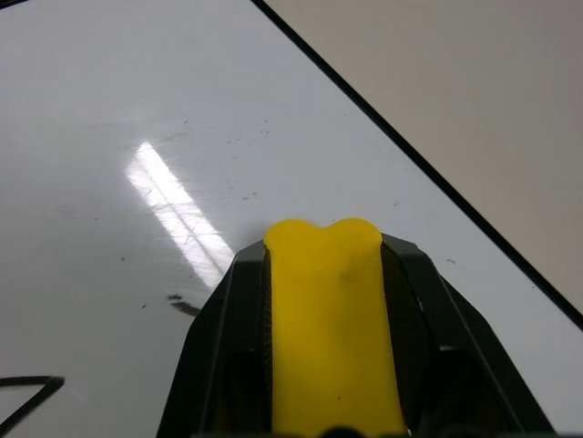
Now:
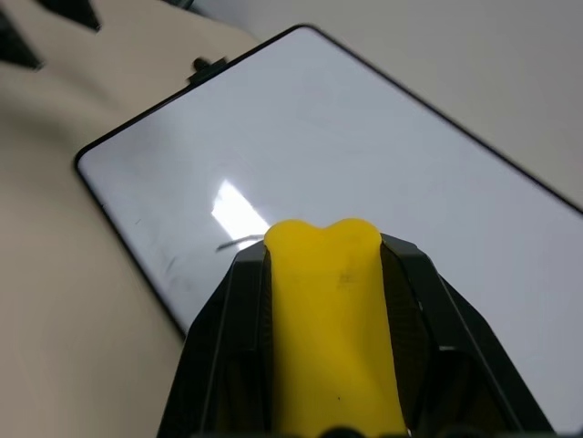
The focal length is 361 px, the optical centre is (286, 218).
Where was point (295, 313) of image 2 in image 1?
moved
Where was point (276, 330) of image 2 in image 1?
moved
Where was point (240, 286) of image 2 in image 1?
on the gripper
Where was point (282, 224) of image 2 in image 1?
moved
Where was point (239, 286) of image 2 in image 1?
on the gripper
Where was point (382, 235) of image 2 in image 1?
on the gripper
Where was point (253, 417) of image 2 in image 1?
on the gripper
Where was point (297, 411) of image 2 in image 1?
moved
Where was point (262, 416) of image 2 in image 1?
on the gripper
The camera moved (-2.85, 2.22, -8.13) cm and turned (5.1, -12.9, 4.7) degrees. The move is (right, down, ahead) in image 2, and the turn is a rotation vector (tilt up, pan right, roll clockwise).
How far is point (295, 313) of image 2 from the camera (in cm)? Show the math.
Same point in image 1: it moved, so can't triangulate
Estimated depth: about 8.6 cm
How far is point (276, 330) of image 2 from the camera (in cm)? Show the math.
Same point in image 1: it moved, so can't triangulate
Estimated depth: about 8.4 cm
